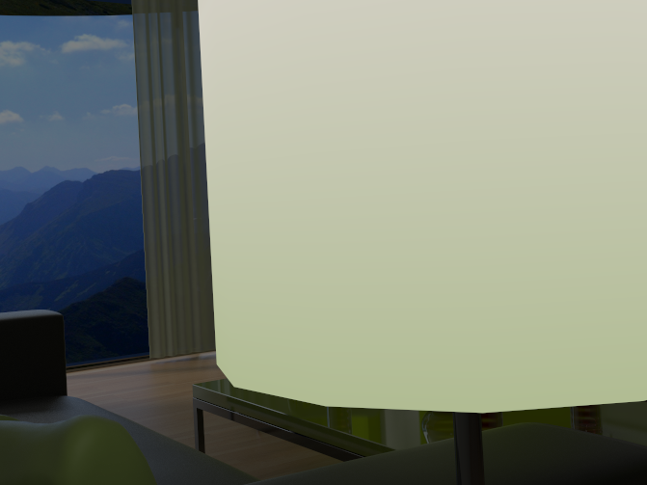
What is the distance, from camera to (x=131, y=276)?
1139cm

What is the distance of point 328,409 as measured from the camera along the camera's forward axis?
2.54m

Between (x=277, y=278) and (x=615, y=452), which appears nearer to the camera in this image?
(x=277, y=278)

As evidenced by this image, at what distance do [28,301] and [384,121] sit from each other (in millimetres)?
11412

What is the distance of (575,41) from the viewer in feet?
1.17

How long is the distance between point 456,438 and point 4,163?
445 inches

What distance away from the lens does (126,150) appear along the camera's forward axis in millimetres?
11327

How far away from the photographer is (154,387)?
15.5 feet

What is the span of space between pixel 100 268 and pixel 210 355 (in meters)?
6.04

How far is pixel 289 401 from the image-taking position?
8.72 ft

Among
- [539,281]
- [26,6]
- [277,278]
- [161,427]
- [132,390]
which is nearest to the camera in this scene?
[539,281]

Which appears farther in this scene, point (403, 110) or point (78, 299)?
point (78, 299)

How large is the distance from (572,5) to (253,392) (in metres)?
2.54

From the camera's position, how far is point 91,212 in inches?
443

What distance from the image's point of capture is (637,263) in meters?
0.36

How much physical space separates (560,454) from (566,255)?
29.2 inches

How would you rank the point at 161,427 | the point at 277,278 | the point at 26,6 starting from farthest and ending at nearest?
the point at 26,6 → the point at 161,427 → the point at 277,278

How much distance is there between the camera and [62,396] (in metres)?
2.84

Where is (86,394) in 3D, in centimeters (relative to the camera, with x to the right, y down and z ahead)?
(-128, 82, 460)

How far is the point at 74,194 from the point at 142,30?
6195 mm

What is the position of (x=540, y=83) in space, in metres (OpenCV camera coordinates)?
(0.09, -0.07, 0.36)

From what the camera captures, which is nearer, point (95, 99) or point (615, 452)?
point (615, 452)

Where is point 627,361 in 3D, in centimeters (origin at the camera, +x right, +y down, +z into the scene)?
(13, 5, 36)
